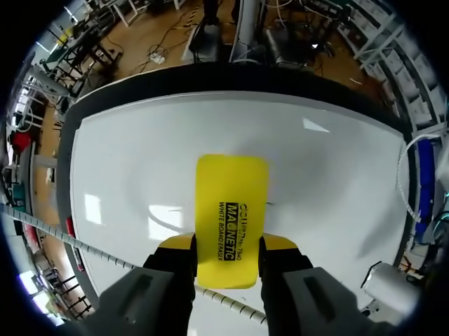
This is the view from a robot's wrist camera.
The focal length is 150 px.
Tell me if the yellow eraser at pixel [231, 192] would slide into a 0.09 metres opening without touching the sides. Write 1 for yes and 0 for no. 1
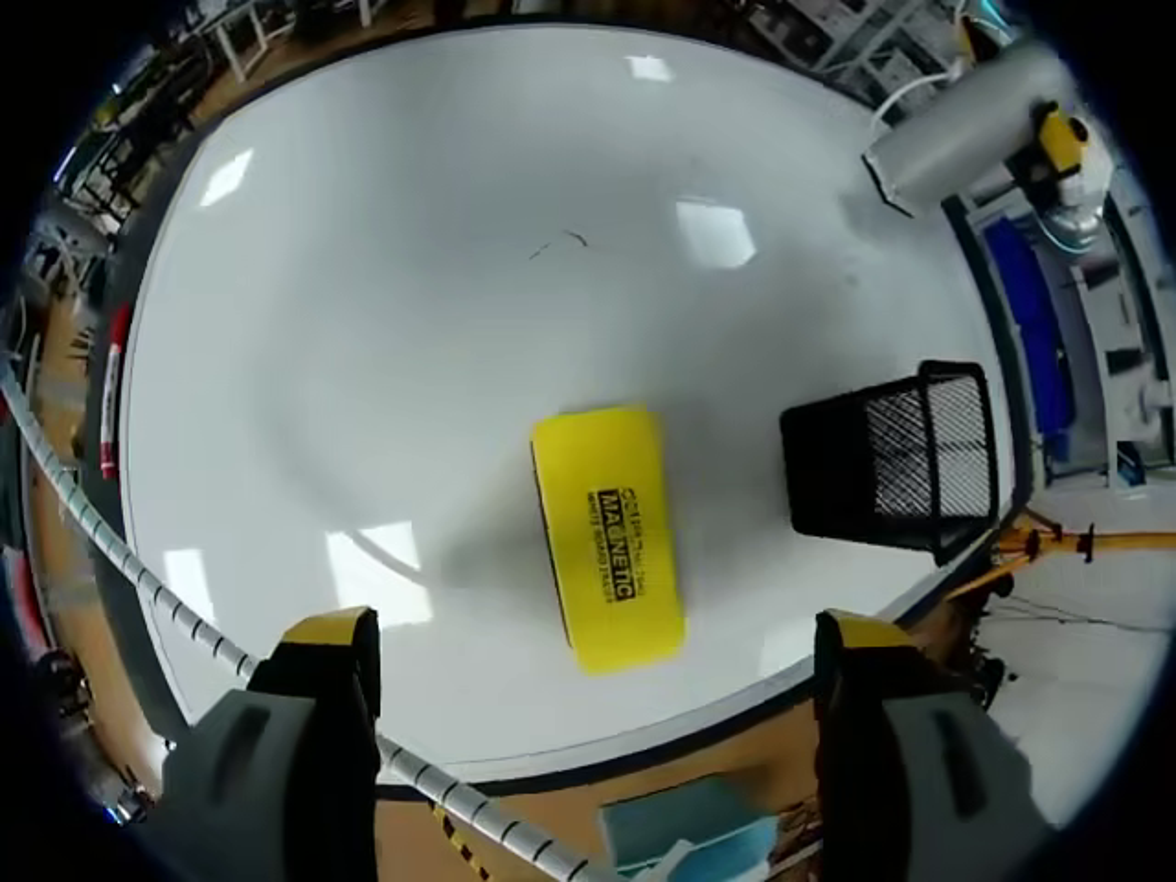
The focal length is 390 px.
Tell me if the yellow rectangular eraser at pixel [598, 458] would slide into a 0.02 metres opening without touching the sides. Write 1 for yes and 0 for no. 0
